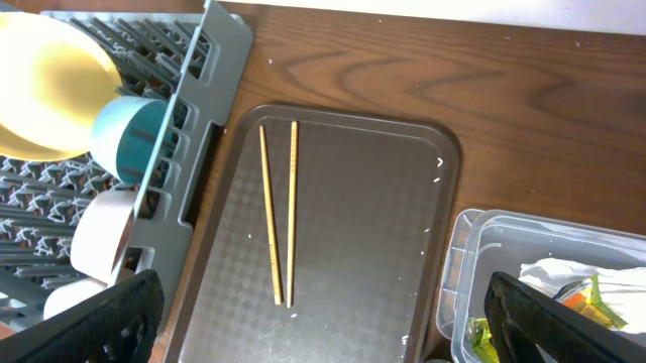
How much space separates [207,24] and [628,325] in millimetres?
541

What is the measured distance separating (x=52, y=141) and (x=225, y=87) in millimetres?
235

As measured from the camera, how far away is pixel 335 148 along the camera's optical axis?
0.430m

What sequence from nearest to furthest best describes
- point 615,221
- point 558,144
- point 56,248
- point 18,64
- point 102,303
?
point 102,303
point 615,221
point 558,144
point 18,64
point 56,248

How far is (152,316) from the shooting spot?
0.091 metres

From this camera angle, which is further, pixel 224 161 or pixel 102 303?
pixel 224 161

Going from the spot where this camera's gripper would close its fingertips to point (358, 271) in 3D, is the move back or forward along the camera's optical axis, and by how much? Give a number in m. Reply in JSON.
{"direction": "forward", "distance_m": 0.290}

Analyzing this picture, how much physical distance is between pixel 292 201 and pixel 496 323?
351mm

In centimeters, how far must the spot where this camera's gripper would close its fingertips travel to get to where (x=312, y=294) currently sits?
31.7

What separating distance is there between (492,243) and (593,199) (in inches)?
4.38

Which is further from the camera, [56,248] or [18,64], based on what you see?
[56,248]

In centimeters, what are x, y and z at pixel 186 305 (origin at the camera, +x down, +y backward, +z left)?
(16.8, -43.6, 17.9)

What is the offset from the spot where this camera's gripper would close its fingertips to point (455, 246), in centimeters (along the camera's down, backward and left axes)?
(3.9, -26.6, -15.0)

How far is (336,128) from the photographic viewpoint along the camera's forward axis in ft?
1.430

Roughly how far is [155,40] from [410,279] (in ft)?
1.678

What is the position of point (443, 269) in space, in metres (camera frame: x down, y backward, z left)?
(0.099, -0.359, -0.136)

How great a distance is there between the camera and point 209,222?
1.497 ft

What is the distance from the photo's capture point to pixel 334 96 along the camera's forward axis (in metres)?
0.450

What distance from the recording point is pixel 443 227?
36.8cm

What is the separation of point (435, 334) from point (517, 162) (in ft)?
0.685

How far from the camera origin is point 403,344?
0.354m

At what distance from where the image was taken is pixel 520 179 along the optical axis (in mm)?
360

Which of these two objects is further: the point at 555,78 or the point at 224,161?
the point at 224,161

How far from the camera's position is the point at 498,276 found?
0.088m

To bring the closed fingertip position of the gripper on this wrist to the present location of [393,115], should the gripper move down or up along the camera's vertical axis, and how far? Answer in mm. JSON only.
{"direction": "up", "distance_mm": 118}

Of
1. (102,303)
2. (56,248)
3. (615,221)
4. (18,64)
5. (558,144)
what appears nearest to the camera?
(102,303)

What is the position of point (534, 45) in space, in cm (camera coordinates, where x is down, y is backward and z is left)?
(-16.1, -39.0, -25.8)
